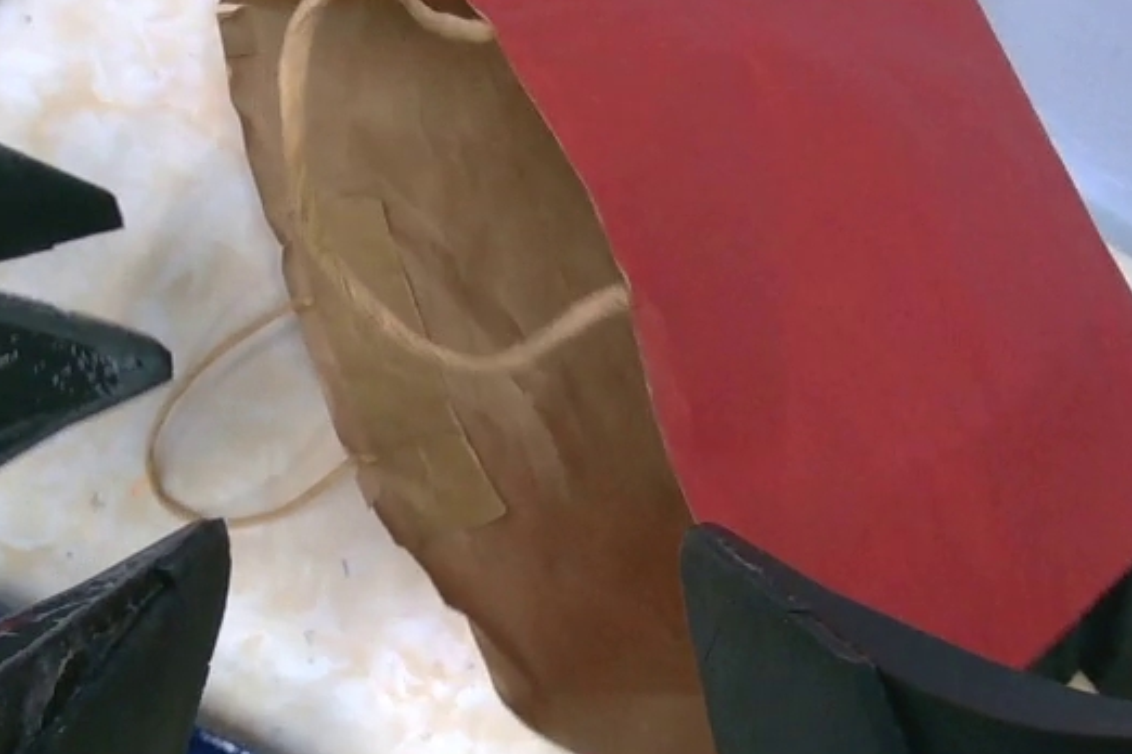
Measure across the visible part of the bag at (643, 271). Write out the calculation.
Real span ≈ 27.4 cm
Opposite edges: (339, 434), (1010, 76)
Span in pixels = √((1010 - 339)² + (434 - 76)²) = 761 px
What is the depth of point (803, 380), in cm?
20.7
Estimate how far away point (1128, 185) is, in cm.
46.5
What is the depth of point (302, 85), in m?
0.356
